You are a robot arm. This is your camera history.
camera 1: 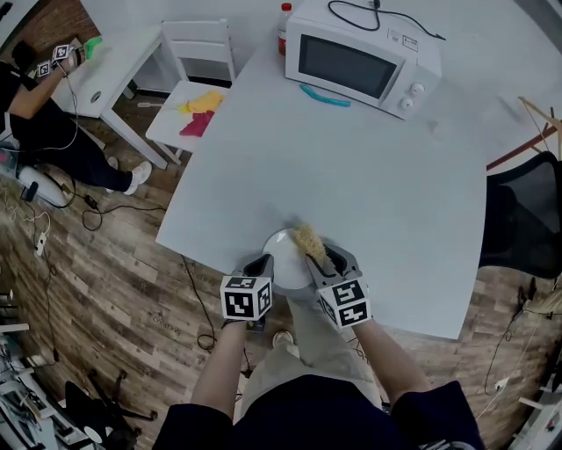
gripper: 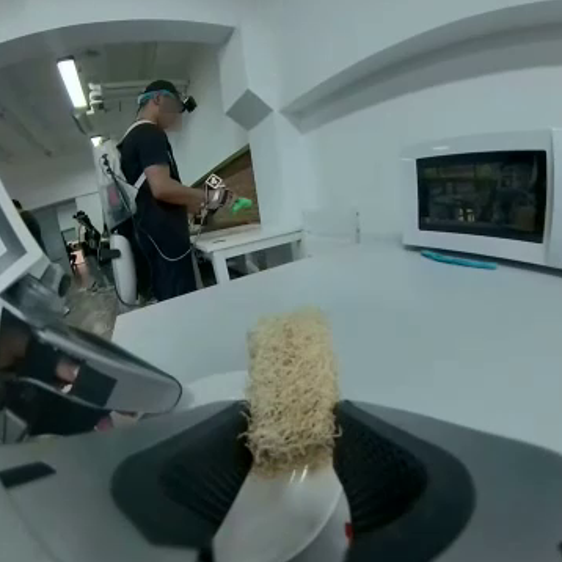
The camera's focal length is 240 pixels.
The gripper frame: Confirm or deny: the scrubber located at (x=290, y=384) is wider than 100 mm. No.
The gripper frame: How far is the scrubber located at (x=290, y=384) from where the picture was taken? The camera is 100 mm from the scrubber located at (x=290, y=384).
